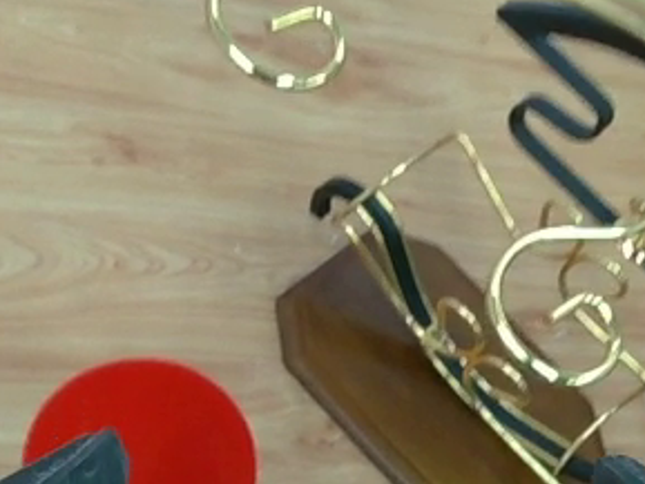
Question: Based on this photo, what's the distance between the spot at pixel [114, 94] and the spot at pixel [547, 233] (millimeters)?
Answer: 389 millimeters

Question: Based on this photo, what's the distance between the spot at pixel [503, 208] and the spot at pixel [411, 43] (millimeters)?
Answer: 170 millimeters

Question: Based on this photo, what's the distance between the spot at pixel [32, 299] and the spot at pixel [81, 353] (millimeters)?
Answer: 43 millimeters

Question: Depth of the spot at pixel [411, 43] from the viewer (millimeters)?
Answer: 687 millimeters

